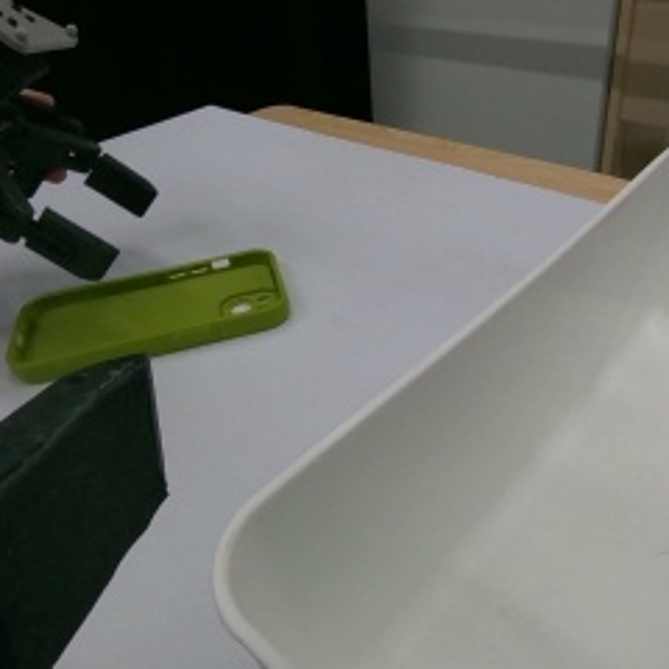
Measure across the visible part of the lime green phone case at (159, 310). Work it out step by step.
Real size ≈ 15.3 cm
Edge pixels: (9, 345), (283, 282)
Apparent size = √((283 − 9)² + (345 − 282)²) = 281 px
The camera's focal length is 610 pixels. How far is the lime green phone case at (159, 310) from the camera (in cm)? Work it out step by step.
Depth = focal length × real size ÷ apparent size = 610 × 15.3 ÷ 281 = 33.2 cm
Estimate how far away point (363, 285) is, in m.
0.37
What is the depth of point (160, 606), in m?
0.21
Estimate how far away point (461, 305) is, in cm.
34.6
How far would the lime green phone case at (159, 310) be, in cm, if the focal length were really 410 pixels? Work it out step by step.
Depth = focal length × real size ÷ apparent size = 410 × 15.3 ÷ 281 = 22.3 cm
